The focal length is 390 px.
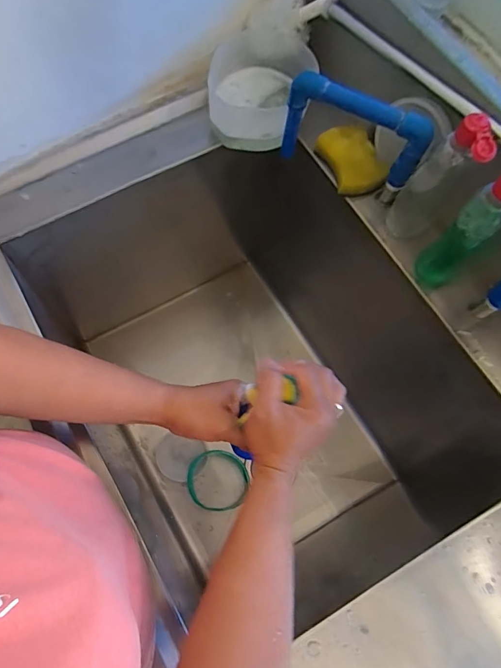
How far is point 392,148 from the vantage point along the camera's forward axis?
0.62 metres

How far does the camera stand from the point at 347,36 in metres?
0.61

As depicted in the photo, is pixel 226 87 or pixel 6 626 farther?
pixel 226 87

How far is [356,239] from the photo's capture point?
0.87 m

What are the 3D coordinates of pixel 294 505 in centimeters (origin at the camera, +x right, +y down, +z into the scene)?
(8.7, 37.2, 80.2)

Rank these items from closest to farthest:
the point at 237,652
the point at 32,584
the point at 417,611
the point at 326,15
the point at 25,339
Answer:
the point at 32,584 < the point at 237,652 < the point at 25,339 < the point at 417,611 < the point at 326,15

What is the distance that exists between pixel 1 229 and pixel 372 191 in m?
0.52

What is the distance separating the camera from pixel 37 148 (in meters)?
0.56

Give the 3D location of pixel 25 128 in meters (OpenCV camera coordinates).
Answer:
(-0.307, -0.269, 0.535)

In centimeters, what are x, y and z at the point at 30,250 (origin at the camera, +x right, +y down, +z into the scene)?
(-32.5, -11.6, 55.7)

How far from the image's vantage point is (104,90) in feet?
1.91

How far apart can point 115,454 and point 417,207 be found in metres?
0.69

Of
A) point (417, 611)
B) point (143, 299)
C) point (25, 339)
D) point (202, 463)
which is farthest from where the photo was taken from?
point (143, 299)

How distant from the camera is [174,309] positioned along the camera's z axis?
93.3cm

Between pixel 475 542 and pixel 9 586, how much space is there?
0.47 m

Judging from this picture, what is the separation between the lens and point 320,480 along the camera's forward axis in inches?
32.79

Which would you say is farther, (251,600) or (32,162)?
(32,162)

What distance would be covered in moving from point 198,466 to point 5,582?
622mm

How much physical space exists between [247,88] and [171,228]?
0.778 feet

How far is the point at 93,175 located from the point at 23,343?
34.5 centimetres

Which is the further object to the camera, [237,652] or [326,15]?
[326,15]

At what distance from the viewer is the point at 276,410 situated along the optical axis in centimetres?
36.1

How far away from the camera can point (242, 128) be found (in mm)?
615
